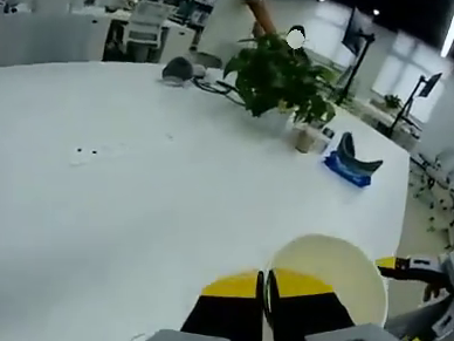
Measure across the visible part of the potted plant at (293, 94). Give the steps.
Actual size ≈ 37.0 cm
Opposite edges: (239, 52), (328, 121)
Size in pixels = √((328 - 239)² + (121 - 52)²) = 113 px
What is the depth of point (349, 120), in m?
1.67
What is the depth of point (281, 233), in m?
0.46
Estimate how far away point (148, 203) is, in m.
0.38
